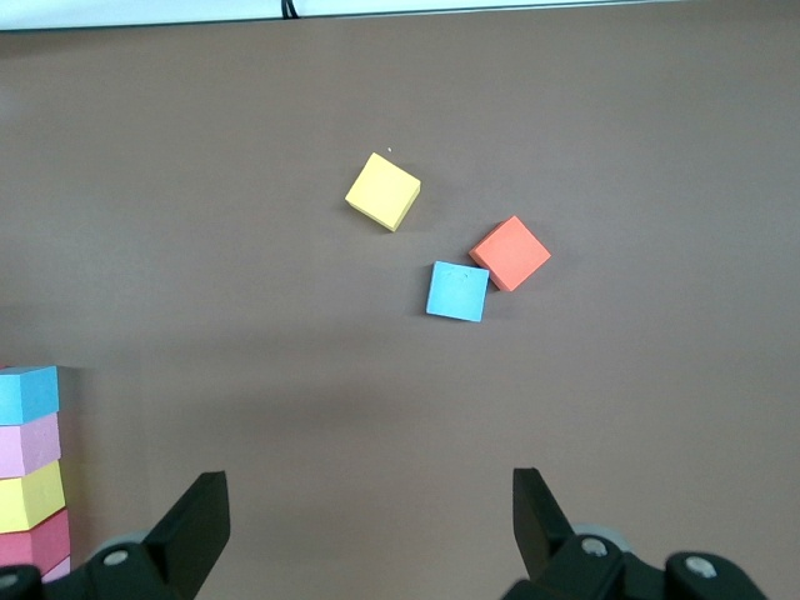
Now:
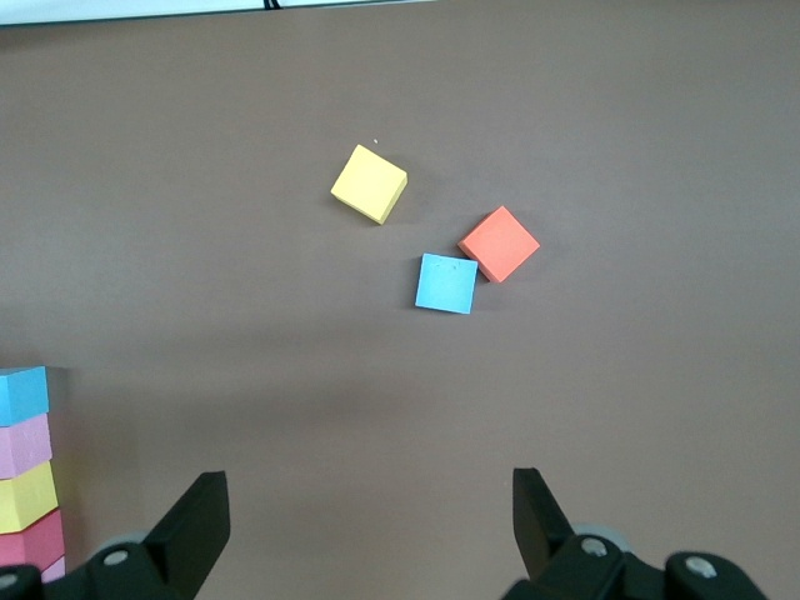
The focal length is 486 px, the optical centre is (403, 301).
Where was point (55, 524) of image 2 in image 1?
[62, 524]
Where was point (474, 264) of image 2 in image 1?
[485, 272]
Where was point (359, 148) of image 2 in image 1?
[374, 156]
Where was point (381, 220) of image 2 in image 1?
[394, 228]
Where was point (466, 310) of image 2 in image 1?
[477, 318]
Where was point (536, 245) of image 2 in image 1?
[547, 255]
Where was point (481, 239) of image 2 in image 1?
[493, 248]
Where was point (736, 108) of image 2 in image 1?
[746, 123]
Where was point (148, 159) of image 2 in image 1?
[164, 163]
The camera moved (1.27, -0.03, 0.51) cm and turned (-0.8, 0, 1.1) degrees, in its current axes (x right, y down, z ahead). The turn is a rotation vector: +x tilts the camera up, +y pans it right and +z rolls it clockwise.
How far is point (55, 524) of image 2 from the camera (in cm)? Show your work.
Same point in image 1: (62, 524)
Lens distortion: small
Corrected for the turn = (62, 524) rotated by (0.8, 0, -1.1) degrees = (68, 522)
Shift in x = 68 - 55 = 13 px
Pixels from centre = 68 - 403 = -335 px
Depth = (focal length · move right - pixels from centre · move ahead) / shift = (486 · 1.27 - (-335) · 0.51) / 13 = (617.22 - (-170.85)) / 13 = 788.07 / 13 = 60.6 cm
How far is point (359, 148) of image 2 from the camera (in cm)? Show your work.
Same point in image 1: (374, 156)
Lens distortion: small
Corrected for the turn = (374, 156) rotated by (0.8, 0, -1.1) degrees = (371, 149)
Shift in x = 371 - 359 = 12 px
Pixels from centre = 371 - 403 = -32 px
Depth = (focal length · move right - pixels from centre · move ahead) / shift = (486 · 1.27 - (-32) · 0.51) / 12 = (617.22 - (-16.32)) / 12 = 633.54 / 12 = 52.8 cm
